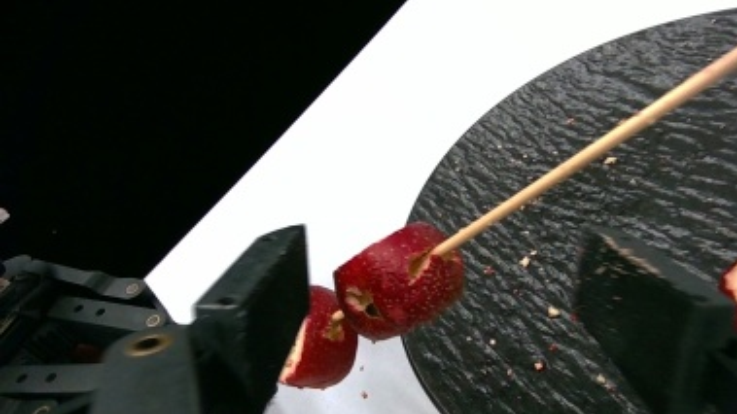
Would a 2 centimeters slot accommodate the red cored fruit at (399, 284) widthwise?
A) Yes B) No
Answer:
B) No
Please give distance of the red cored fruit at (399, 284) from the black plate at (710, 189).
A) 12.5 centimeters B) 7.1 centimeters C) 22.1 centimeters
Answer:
A) 12.5 centimeters
